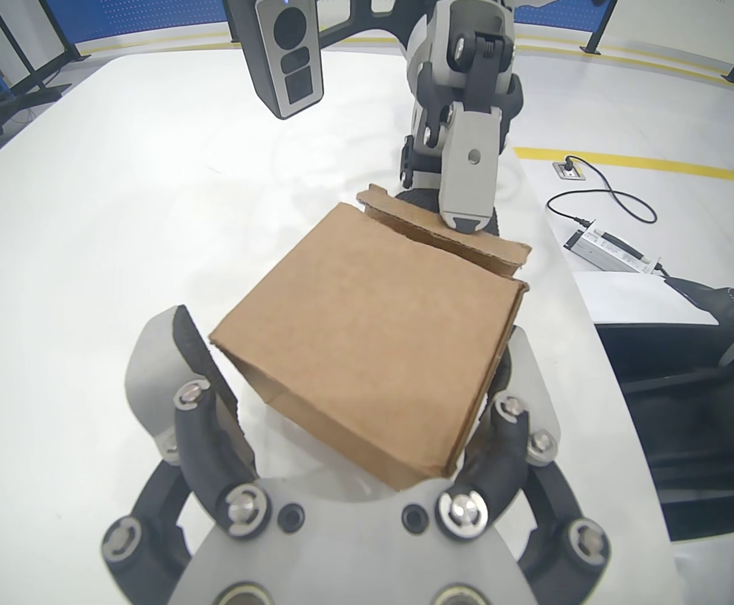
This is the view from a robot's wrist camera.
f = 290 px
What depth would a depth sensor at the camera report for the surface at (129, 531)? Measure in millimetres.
59
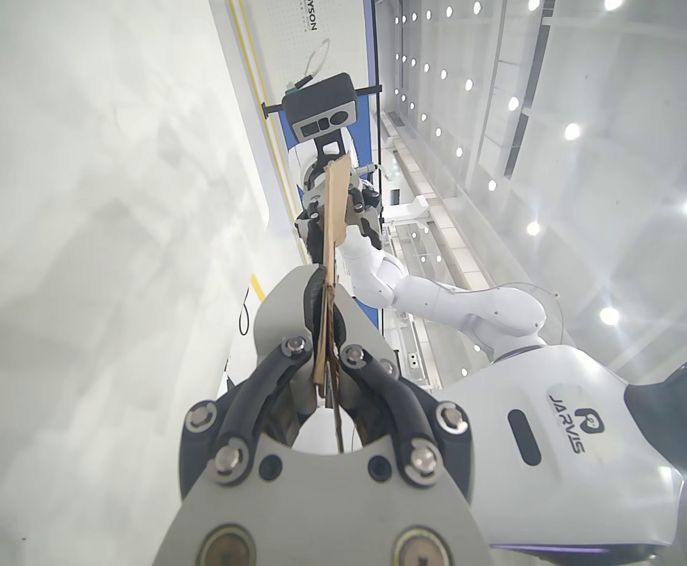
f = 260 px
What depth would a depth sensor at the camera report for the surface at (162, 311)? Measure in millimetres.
258
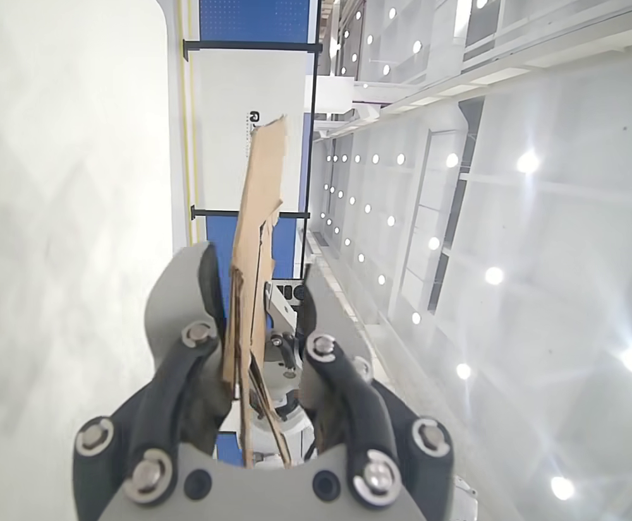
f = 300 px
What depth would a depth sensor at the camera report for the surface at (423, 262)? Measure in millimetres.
6144
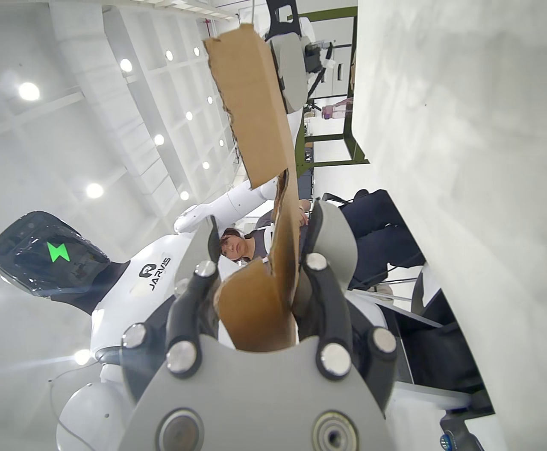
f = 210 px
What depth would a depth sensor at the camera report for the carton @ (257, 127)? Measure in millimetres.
93
